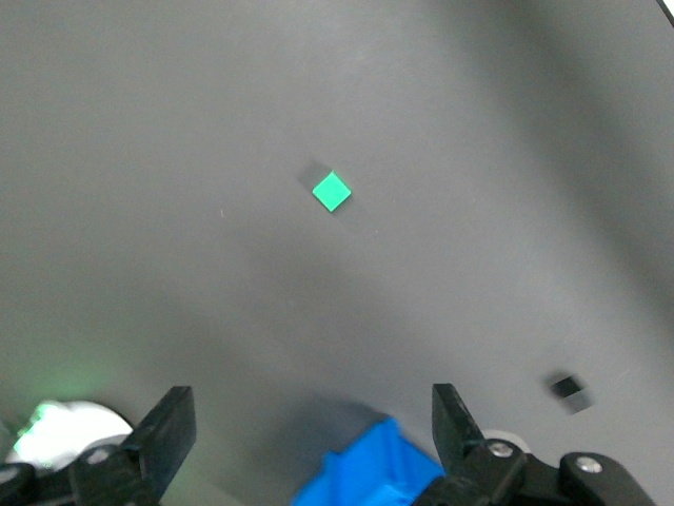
Which one, up or down in the camera frame, makes the tool point straight at the blue bin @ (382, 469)?
down
Operator check: the blue bin left or right of TCP?
right
Up or down, going by the wrist camera, to point the end effector at the green cube?
up
Along the approach axis only, how far from the fingertips to the green cube? Measure in mm. Roughly is fine. Digits only.
361
